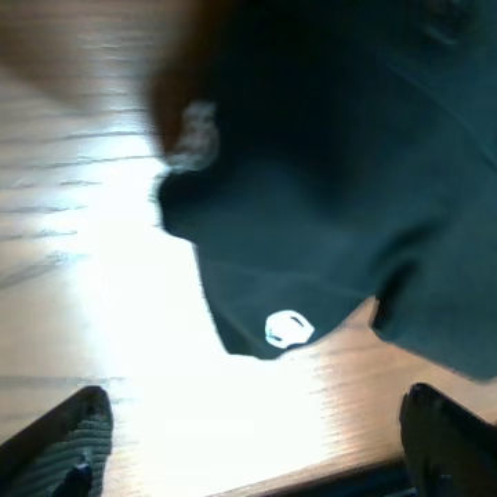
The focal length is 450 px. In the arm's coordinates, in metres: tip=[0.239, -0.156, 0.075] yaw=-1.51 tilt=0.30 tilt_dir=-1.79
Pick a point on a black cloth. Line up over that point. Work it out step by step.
Black cloth: pixel (381, 191)
Where the gripper would land: (203, 266)
Gap right in the image ≈ 0.040 m
Gap up in the image ≈ 0.034 m
Image right, in the arm's axes = (cos(yaw), sin(yaw)) = (cos(-1.51), sin(-1.51)) = (0.061, -0.998)
Image up, in the arm's axes = (-sin(yaw), cos(yaw)) = (0.998, 0.061)
Move = gap right * image right + gap up * image up = 0.040 * (0.061, -0.998) + 0.034 * (0.998, 0.061) = (0.036, -0.038) m
Goal = tip + move = (0.239, -0.156) + (0.036, -0.038) = (0.275, -0.194) m
Length of the move = sqrt(0.036^2 + (-0.038)^2) = 0.052 m
Lined up already (within 0.02 m)? 0.052 >= 0.02, so no
